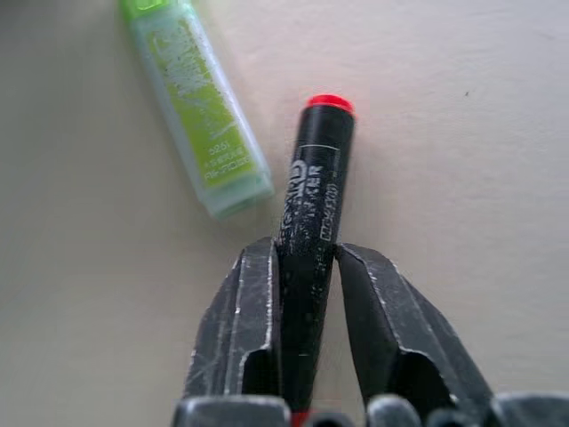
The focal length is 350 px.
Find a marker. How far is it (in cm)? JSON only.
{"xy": [318, 168], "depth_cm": 10.2}
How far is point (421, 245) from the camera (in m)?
0.118
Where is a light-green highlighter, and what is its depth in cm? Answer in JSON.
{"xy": [224, 162], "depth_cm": 11.4}
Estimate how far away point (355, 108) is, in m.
0.129
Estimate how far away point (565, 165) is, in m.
0.120
